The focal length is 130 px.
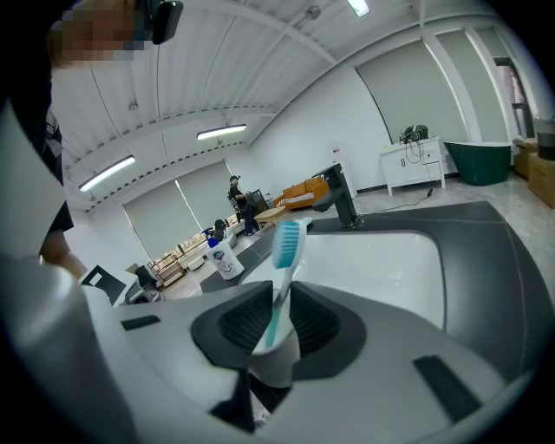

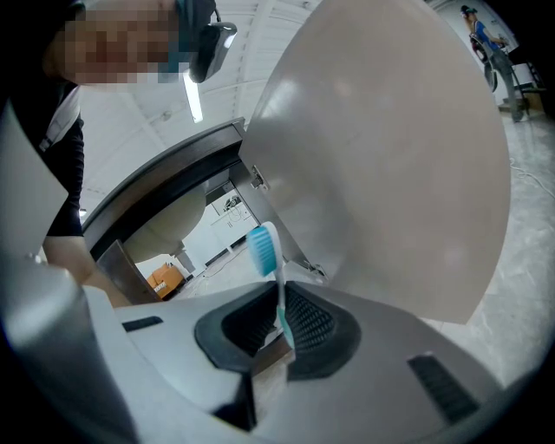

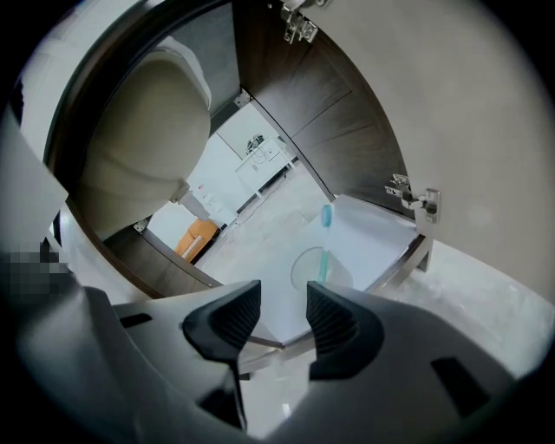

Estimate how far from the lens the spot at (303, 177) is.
171.7 cm

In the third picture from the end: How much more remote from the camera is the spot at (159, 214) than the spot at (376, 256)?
276.8 cm

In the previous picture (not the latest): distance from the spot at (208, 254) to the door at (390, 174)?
353.9 cm

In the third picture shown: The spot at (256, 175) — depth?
255.3 cm

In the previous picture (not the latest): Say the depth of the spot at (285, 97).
12.2 cm

